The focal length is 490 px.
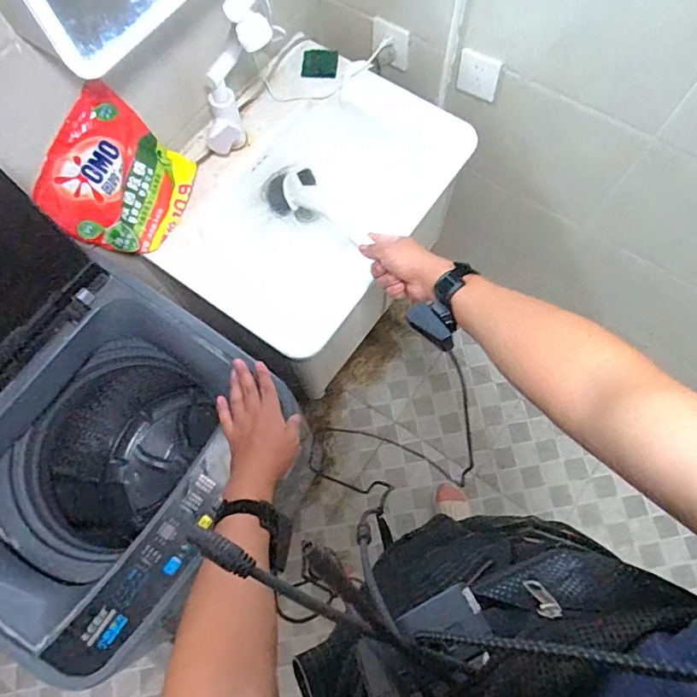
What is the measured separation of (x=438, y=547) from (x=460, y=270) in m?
0.313

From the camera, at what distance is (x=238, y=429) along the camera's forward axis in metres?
0.699

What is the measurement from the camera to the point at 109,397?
1.173 metres

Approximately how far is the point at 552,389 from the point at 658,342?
3.493 ft

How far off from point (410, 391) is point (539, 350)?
4.113 feet

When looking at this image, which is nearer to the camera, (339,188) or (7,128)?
(7,128)

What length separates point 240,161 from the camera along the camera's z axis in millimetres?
1014

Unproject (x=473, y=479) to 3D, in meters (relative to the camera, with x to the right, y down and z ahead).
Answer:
(0.403, 0.422, 1.576)

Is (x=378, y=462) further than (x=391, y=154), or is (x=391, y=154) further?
(x=378, y=462)

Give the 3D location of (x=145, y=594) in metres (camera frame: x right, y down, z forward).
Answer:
(-0.275, 0.334, 0.663)

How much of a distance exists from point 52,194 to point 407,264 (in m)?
0.580

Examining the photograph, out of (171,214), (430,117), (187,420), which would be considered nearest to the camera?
(171,214)

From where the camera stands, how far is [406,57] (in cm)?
108.5

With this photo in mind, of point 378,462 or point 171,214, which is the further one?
point 378,462

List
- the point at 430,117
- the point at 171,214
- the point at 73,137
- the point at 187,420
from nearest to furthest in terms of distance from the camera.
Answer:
the point at 73,137, the point at 171,214, the point at 430,117, the point at 187,420

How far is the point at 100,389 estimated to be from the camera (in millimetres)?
1158

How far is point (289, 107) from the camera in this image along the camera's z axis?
3.470 ft

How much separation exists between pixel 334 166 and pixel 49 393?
2.340ft

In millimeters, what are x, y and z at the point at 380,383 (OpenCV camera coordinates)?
(113, 122, 1720)

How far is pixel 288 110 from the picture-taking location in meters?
1.057

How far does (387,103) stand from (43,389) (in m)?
0.865

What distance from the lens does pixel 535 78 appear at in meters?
0.990

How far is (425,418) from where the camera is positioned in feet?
5.523
